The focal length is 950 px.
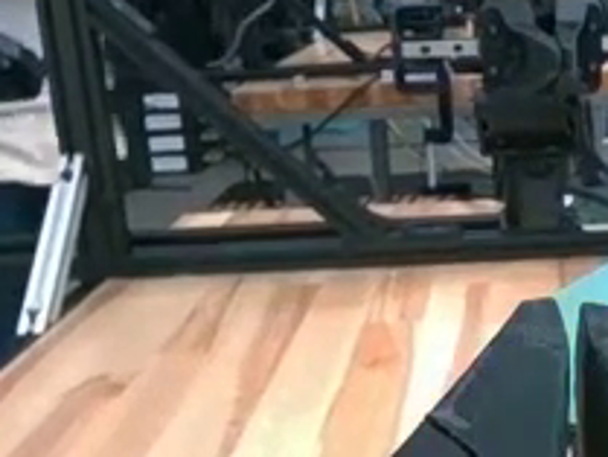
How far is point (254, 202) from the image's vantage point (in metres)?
0.99

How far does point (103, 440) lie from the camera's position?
0.56 meters

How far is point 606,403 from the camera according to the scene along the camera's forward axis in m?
0.09

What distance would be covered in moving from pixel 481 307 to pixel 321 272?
6.41 inches

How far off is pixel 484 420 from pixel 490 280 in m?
0.66

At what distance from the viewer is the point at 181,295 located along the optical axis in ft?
2.56

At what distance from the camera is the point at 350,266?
793 mm

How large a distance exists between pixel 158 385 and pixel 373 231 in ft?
0.79

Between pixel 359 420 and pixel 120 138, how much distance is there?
1.396 ft

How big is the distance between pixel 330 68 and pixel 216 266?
1.20 meters

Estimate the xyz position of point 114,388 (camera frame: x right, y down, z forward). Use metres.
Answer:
(-0.113, 0.099, 0.628)

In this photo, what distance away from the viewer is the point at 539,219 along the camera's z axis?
757mm

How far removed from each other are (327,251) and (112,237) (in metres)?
0.18

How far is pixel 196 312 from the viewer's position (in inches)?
29.16

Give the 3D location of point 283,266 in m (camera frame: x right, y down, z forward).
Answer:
(-0.013, 0.031, 0.807)

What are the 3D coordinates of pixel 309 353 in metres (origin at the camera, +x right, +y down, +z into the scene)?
(0.007, 0.082, 0.639)

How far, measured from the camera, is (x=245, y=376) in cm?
61.8

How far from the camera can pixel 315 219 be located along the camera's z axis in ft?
2.85
